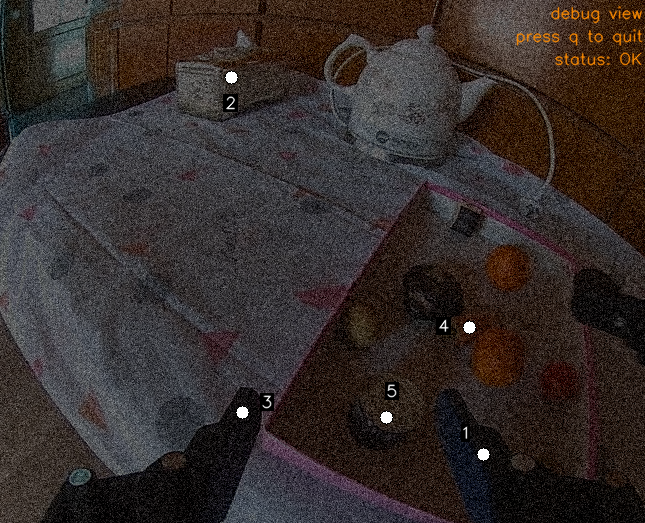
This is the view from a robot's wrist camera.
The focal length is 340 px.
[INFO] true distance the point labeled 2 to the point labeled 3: 49 centimeters.
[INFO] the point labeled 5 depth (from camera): 15 centimeters.
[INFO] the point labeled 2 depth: 45 centimeters.
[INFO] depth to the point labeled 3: 9 centimeters.
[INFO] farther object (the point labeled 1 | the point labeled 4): The point labeled 4.
